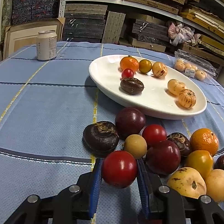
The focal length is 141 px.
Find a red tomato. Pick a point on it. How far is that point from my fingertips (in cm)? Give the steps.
Where the fingertips would meet: at (119, 163), depth ≈ 13.1 cm
Red tomato: at (119, 169), depth ≈ 10.3 cm
Ahead = object depth - fingertip depth = 10.3 - 13.1 = -2.8 cm
Right of the fingertips ≈ 0.0 cm
Down from the fingertips ≈ -0.3 cm
Distance = √(ahead² + right² + down²) = √((-2.8)² + 0.0² + (-0.3)²) = 2.8 cm
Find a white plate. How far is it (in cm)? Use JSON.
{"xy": [109, 71], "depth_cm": 30.7}
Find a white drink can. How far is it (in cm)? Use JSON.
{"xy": [47, 45], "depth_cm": 31.1}
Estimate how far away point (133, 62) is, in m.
0.309
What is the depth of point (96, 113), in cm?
21.3
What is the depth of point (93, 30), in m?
1.086
